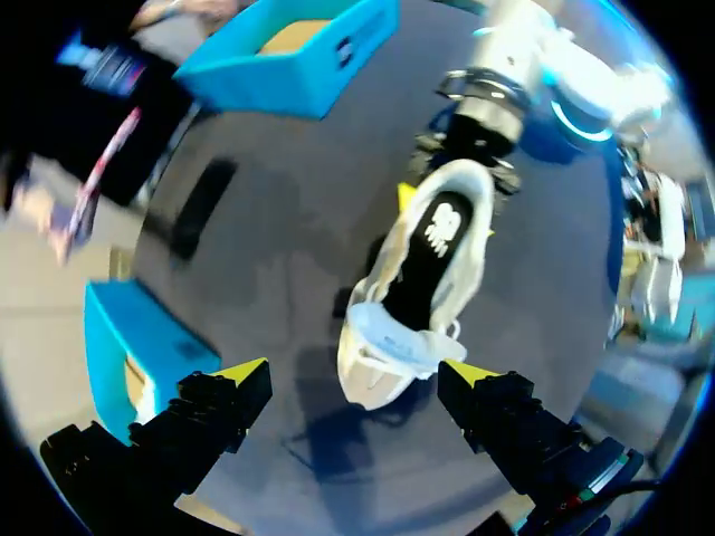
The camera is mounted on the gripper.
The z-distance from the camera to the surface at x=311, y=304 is 30.5 centimetres.
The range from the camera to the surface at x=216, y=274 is 32.3 centimetres.
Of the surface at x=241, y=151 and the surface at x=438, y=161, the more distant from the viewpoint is the surface at x=241, y=151.
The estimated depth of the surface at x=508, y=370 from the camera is 26.9 centimetres.
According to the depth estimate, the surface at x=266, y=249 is 31.5 centimetres from the camera.
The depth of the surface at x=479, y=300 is 28.1 centimetres.
